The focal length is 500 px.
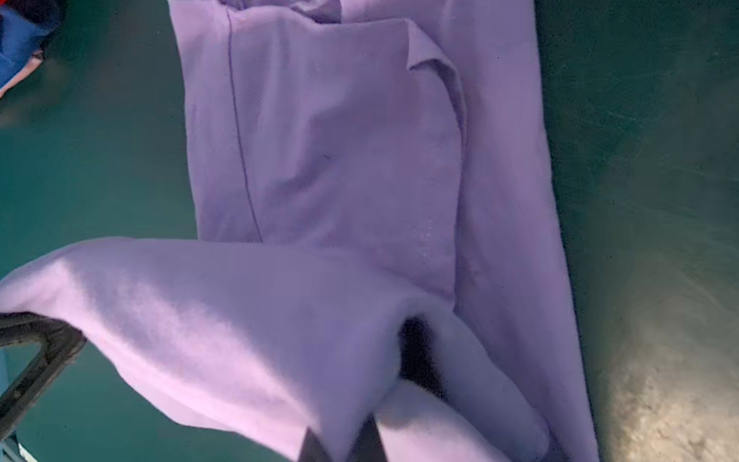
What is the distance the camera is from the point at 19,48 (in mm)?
354

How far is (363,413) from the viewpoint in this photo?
0.095m

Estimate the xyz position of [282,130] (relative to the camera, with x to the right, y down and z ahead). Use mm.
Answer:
(-43, -47, 240)

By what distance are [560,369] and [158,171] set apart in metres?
0.266

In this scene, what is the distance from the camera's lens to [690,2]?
0.153m

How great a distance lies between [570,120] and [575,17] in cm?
3.3

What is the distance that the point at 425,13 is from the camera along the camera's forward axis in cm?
19.3

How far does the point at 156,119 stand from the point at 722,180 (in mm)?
302

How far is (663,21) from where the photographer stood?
0.158 m

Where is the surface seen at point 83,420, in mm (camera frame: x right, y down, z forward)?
(-279, 169, 491)

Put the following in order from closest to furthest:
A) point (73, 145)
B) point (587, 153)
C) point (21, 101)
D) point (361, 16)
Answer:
point (587, 153)
point (361, 16)
point (73, 145)
point (21, 101)

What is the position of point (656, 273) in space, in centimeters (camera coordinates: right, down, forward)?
(9.4, 1.2, 17.8)

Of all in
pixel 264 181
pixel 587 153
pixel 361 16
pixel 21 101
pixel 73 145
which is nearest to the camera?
pixel 587 153

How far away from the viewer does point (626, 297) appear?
18.5 centimetres

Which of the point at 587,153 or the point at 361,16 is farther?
the point at 361,16

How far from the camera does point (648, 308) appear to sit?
182 millimetres

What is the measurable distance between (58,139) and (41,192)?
71 mm

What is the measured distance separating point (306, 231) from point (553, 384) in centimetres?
11.9

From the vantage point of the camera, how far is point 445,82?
7.61 inches

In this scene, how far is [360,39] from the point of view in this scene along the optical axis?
0.676ft

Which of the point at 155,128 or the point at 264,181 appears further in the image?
the point at 155,128

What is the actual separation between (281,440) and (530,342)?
0.398 feet
